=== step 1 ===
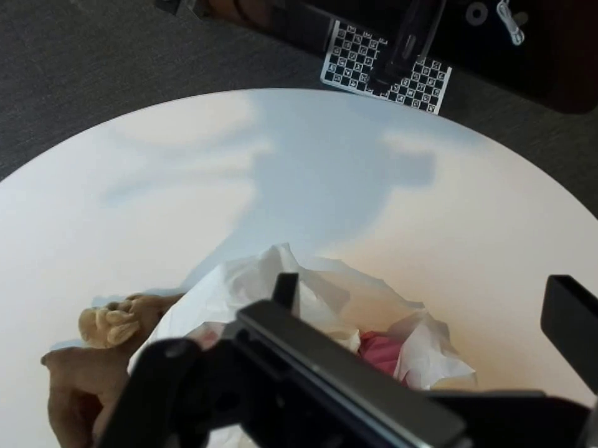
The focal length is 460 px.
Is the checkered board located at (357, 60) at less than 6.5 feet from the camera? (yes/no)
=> Yes
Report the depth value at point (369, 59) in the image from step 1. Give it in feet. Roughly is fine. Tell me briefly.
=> 4 feet from the camera.
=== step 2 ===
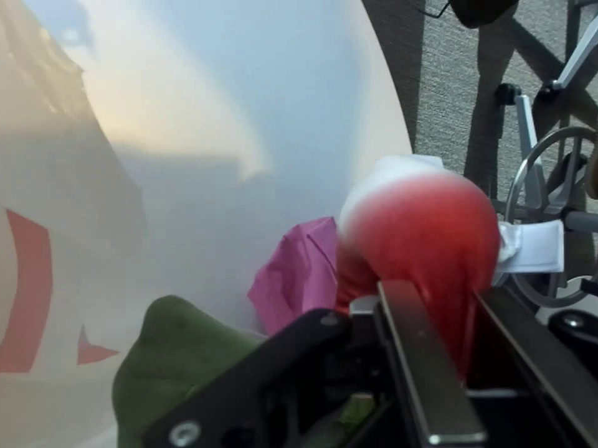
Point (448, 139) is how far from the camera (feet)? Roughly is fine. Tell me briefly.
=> Estimated at 5 feet.
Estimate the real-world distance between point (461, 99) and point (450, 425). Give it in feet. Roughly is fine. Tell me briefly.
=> It comes to 5 feet.
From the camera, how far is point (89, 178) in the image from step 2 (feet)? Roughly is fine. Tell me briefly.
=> 1 foot from the camera.
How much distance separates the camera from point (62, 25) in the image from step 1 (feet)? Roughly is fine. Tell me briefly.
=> Looks like 4 feet.
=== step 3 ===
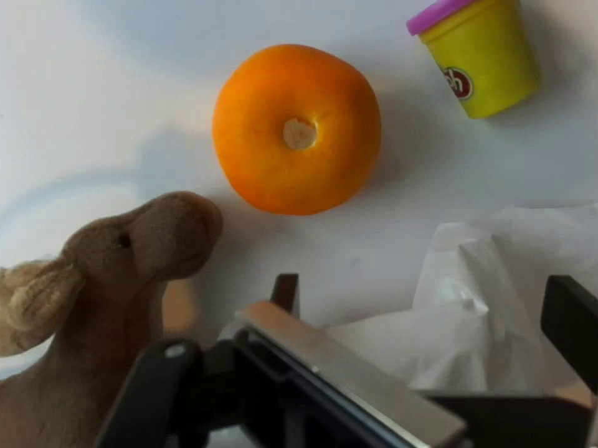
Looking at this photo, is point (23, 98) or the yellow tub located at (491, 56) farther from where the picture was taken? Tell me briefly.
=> Point (23, 98) is the more distant one.
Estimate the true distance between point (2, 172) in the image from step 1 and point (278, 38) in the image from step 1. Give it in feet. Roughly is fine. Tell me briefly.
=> Straight line: 3 feet.
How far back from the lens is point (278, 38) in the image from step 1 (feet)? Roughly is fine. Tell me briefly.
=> Roughly 4 feet.
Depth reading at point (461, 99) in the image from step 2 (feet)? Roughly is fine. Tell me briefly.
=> About 5 feet.
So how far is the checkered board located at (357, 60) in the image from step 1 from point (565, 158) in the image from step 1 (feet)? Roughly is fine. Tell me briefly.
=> It comes to 2 feet.
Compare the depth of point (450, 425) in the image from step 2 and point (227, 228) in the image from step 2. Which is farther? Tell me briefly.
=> Looks like point (227, 228) in the image from step 2.
